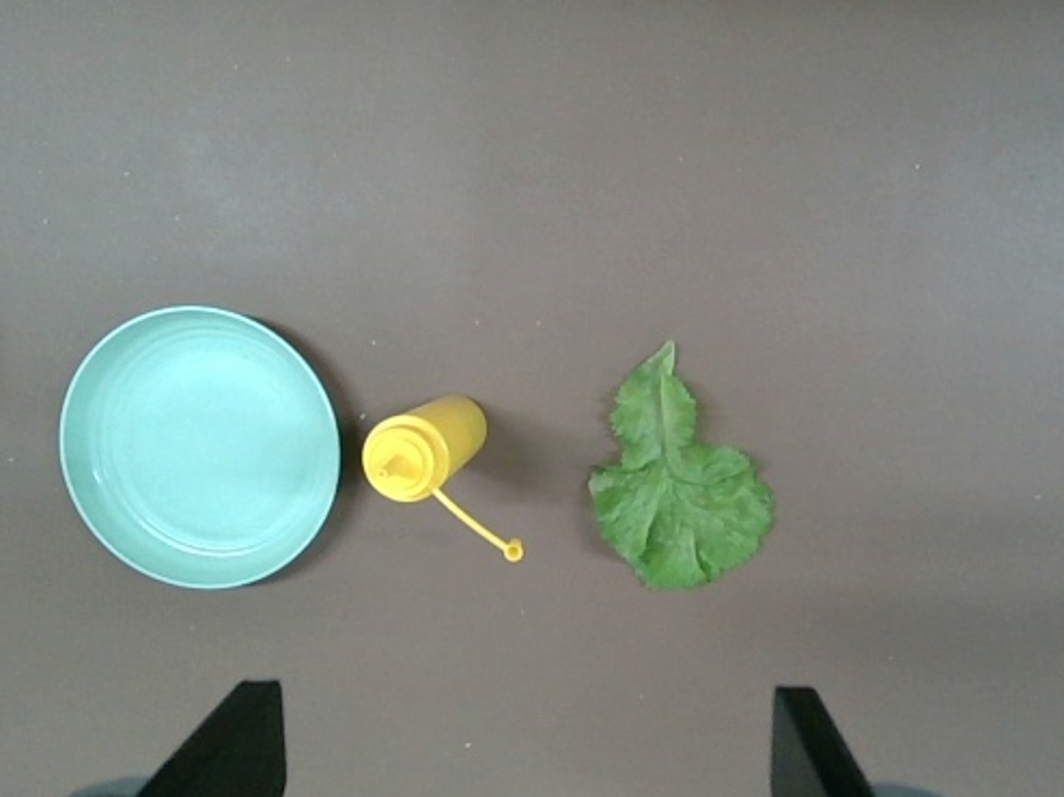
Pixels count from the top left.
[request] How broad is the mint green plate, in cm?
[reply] 19.8 cm.
